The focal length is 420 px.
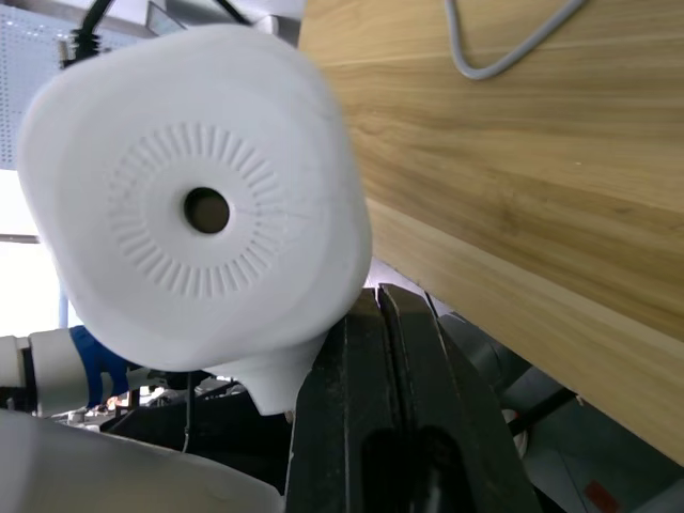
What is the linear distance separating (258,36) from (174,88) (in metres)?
0.014

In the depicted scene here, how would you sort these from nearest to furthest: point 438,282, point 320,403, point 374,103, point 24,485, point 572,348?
1. point 320,403
2. point 24,485
3. point 572,348
4. point 438,282
5. point 374,103

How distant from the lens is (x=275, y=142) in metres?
0.062

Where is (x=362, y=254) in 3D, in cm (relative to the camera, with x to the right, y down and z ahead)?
(0.4, -0.1, 6.6)

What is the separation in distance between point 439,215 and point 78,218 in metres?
0.312

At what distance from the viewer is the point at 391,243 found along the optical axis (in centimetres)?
40.7

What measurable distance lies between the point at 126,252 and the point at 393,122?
377 mm

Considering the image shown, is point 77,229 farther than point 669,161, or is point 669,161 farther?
point 669,161

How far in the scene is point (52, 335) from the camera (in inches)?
12.50

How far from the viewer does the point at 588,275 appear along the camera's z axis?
0.784ft

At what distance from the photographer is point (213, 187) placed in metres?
0.064

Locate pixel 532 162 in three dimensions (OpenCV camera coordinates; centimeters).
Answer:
(12.6, -6.3, 27.1)

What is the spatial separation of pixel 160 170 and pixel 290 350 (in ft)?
0.118

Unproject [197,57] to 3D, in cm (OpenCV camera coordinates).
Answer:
(-2.1, -3.0, 6.0)

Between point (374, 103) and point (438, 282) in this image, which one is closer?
point (438, 282)

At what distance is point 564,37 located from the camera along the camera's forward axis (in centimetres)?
25.1

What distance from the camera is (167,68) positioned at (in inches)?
2.38

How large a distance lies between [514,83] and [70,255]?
0.298m

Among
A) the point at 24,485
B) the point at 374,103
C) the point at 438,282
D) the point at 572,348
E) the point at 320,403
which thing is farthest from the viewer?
the point at 374,103

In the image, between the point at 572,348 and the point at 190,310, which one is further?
the point at 572,348

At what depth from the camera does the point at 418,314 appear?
7.5cm

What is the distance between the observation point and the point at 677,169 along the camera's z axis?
200 mm
